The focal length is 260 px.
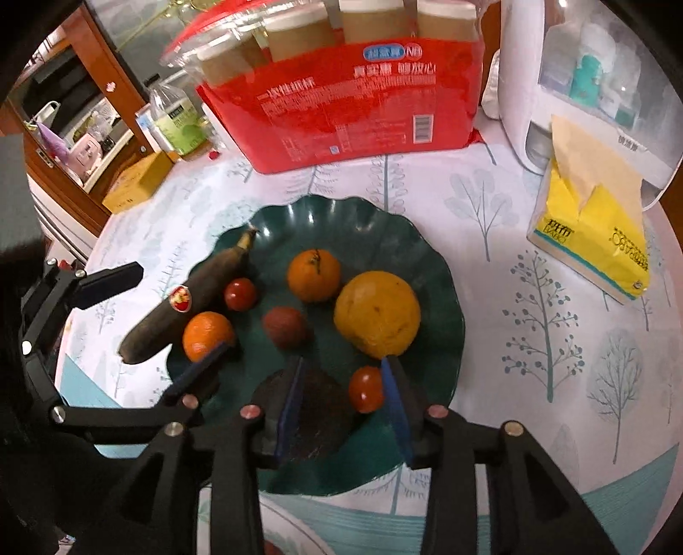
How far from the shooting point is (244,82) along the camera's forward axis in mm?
162

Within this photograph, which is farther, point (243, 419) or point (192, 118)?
point (192, 118)

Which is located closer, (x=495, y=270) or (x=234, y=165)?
(x=495, y=270)

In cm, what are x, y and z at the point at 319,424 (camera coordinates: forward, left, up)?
(12.3, 1.2, -6.8)

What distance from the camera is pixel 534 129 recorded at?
17.1 cm

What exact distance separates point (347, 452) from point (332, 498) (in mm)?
46

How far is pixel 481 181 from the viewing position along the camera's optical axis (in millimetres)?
230

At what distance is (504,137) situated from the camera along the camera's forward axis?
0.255 meters

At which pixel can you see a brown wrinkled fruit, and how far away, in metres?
(284,326), 0.158 metres

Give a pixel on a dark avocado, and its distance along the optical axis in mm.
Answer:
(316, 410), 123 mm

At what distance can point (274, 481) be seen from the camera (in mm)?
140

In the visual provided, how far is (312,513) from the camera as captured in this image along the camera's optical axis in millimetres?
143

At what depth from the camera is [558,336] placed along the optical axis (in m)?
0.155

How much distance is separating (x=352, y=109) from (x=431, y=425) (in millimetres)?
257

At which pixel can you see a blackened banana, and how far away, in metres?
(170, 311), 0.178 metres

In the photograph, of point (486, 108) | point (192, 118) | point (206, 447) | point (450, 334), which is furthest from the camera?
point (192, 118)

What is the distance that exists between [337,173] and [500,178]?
0.185 m

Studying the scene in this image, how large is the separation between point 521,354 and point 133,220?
1.951ft

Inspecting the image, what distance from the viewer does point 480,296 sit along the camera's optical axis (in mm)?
185

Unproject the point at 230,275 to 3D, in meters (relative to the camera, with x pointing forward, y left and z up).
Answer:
(0.204, 0.094, 0.016)
